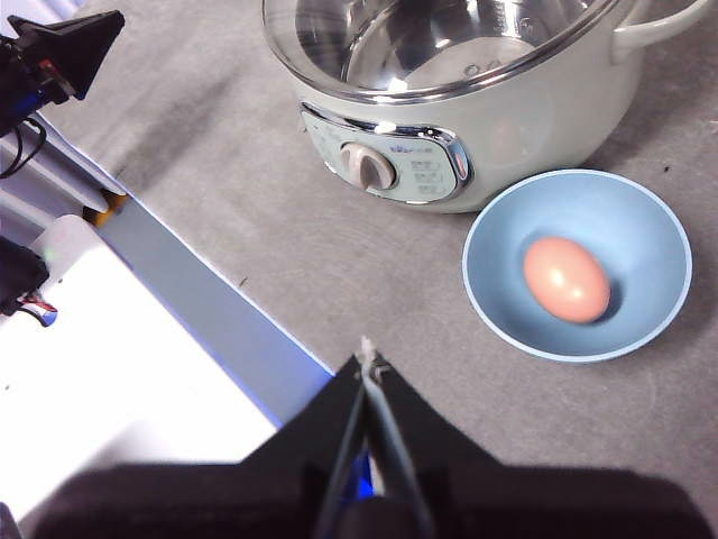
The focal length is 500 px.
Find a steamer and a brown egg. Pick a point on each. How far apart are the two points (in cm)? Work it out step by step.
Steamer: at (471, 125), depth ≈ 28.5 cm
Brown egg: at (568, 279), depth ≈ 30.4 cm
Difference in the image plane ≈ 10.7 cm
Depth difference = 30.4 − 28.5 = 1.9 cm
Straight-line distance = √(difference in the image plane² + depth difference²) = √(10.7² + 1.9²) = 10.9 cm
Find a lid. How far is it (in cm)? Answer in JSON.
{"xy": [438, 39], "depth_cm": 44.4}
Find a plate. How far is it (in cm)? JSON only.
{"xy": [494, 253], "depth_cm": 33.5}
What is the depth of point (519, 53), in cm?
41.4
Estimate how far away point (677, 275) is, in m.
0.274
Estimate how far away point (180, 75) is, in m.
0.578
